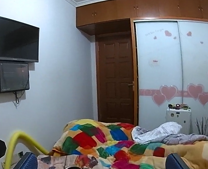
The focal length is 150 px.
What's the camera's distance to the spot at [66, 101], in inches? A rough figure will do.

92 inches

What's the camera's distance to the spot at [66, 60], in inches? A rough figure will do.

94 inches

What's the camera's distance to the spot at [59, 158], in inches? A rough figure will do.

37 inches

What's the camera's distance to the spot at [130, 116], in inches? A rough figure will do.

119 inches

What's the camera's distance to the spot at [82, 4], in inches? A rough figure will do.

103 inches

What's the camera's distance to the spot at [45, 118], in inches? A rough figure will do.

72 inches

